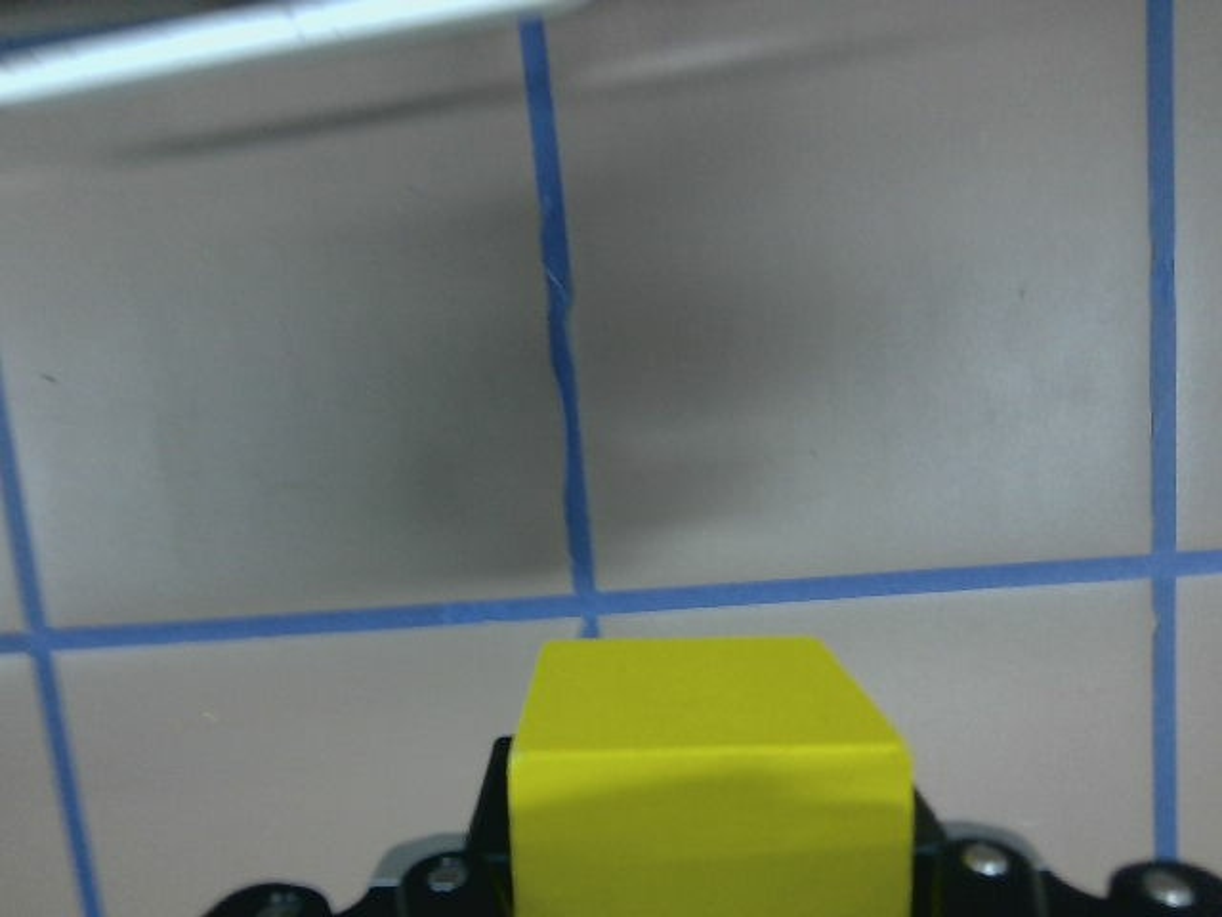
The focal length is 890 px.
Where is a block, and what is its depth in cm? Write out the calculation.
Location: (701, 778)
Edges: (510, 777), (911, 777)
Size in pixels = 911 - 510 = 401 px
Physical size ~ 5.0 cm
Distance from the camera = focal length * physical size / size in pixels = 890 * 5.0 / 401 = 11.1 cm
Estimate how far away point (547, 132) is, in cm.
36.0
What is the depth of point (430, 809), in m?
0.404
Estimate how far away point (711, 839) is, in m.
0.109
